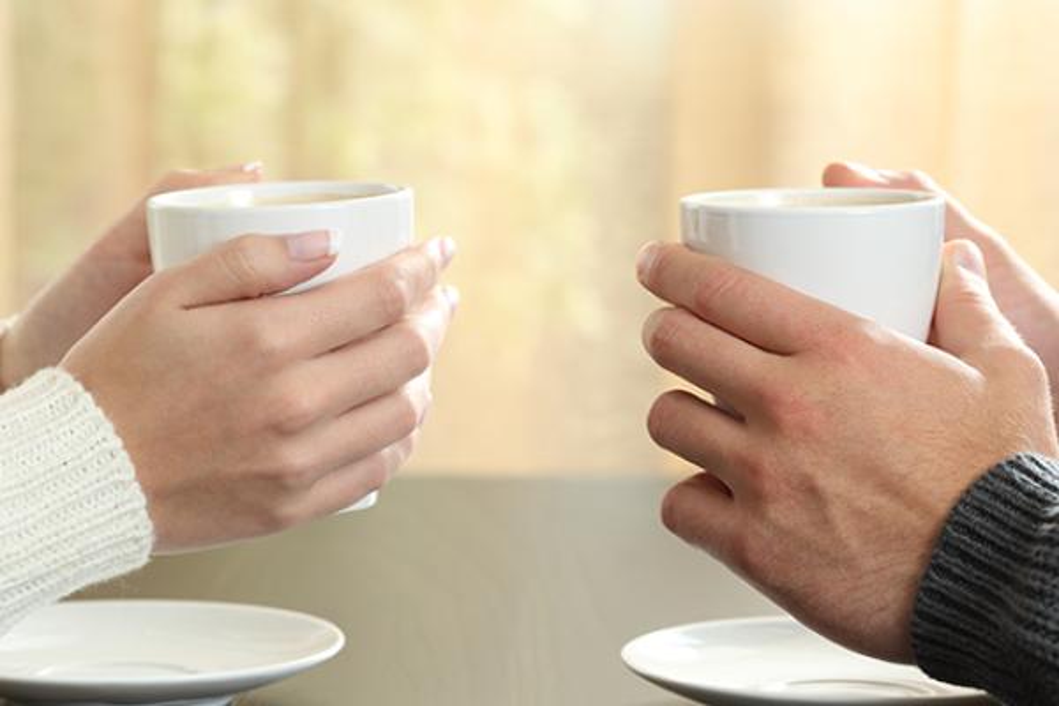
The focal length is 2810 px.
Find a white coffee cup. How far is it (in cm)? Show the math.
Pixel: (285, 214)
Edge pixels: (147, 214), (412, 232)
Apparent size = √((412 - 147)² + (232 - 214)²) = 266 px
Real size ≈ 8.8 cm
Depth = focal length · real size / apparent size = 2810 · 8.8 / 266 = 93.0 cm
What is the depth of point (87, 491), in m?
0.888
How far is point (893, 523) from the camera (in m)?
0.878
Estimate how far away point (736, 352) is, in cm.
90.1
